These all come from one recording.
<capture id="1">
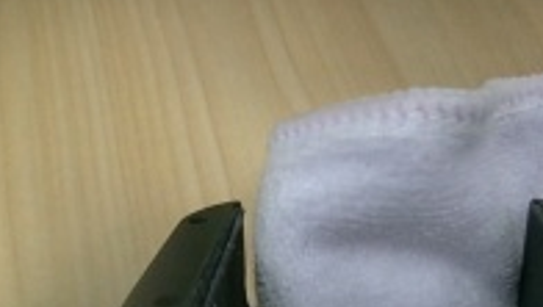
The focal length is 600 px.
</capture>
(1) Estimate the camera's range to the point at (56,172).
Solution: 14.9 centimetres.
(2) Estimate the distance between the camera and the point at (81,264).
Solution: 13.4 centimetres.
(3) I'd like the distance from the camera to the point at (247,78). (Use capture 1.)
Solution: 15.3 centimetres.
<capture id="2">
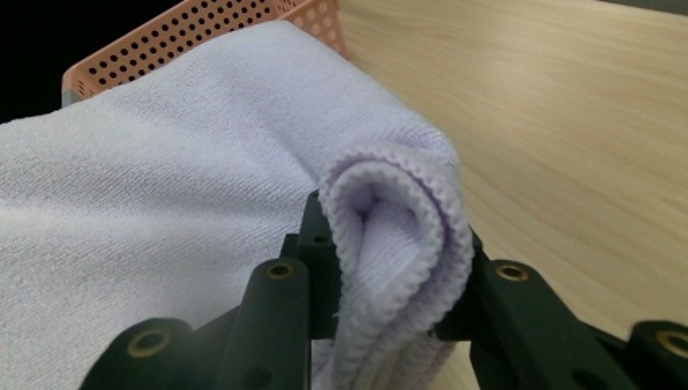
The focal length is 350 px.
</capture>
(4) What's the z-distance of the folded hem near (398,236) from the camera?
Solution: 7.7 centimetres.
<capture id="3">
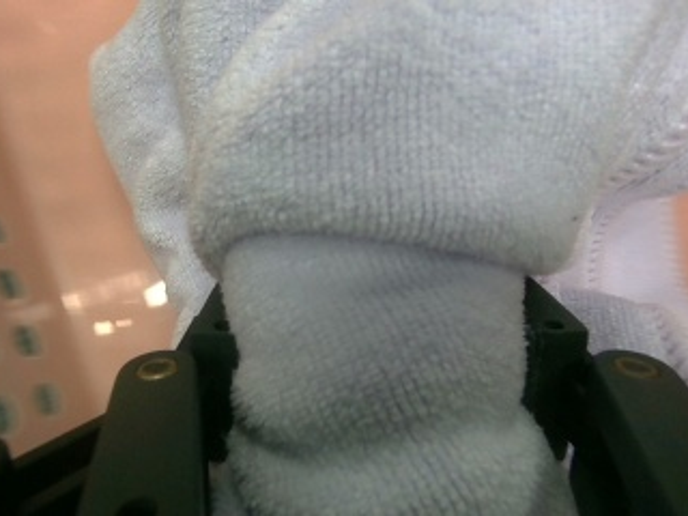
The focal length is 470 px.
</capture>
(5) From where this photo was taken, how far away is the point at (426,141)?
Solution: 6.3 centimetres.
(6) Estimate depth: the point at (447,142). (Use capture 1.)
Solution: 10.9 centimetres.
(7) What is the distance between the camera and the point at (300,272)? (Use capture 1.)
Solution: 9.8 centimetres.
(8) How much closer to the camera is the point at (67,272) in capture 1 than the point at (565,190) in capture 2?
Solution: 9.7 centimetres.
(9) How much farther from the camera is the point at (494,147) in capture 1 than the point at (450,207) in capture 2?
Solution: 4.1 centimetres.
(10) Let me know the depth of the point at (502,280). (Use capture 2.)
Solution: 6.9 centimetres.
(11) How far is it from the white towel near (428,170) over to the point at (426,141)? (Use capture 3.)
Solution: 0.4 centimetres.
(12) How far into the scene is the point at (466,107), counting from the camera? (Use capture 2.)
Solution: 30.3 centimetres.
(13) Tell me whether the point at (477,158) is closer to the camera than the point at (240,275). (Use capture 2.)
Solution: No.
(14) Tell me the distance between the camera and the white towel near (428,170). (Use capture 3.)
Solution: 6.3 centimetres.
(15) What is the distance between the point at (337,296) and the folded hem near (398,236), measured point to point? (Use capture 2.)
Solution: 2.0 centimetres.
